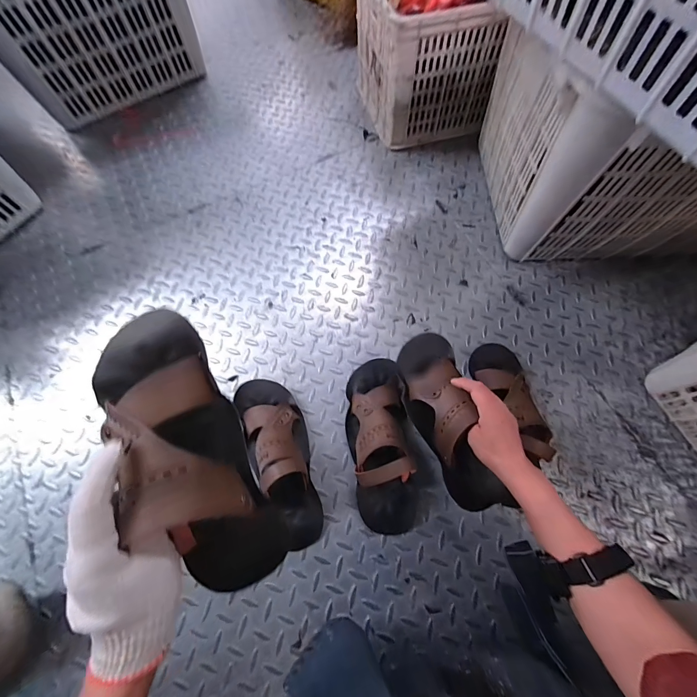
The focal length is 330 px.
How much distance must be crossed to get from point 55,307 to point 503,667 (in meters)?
1.02

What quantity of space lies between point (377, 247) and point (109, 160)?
79.9 cm

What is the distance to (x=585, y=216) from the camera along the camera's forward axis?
582mm

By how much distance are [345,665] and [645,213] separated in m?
0.81

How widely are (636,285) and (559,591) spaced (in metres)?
0.67

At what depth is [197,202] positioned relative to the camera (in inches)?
32.91

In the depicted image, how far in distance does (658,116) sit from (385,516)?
61.7 cm

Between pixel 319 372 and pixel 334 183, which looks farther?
pixel 334 183

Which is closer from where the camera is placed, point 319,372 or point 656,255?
point 319,372

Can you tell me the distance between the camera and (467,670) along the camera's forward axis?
0.45m

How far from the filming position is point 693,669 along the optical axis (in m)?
0.26

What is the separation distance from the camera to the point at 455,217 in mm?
797

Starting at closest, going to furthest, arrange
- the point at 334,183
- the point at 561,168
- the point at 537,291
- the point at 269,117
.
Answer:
the point at 561,168, the point at 537,291, the point at 334,183, the point at 269,117

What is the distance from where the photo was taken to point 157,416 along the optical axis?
0.27 meters

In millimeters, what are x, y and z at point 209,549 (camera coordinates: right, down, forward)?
(-135, 196, 322)

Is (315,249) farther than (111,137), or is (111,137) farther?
(111,137)

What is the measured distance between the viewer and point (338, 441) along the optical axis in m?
0.61

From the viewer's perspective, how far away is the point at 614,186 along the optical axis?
522 mm

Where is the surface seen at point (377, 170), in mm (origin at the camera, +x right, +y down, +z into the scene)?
(74, -462, 854)

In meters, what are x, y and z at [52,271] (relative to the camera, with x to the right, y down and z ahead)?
(-0.692, -0.180, 0.771)

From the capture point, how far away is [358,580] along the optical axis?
0.53m

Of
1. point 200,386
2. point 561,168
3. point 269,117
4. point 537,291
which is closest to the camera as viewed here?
point 200,386

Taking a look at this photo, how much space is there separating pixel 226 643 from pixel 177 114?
50.86 inches
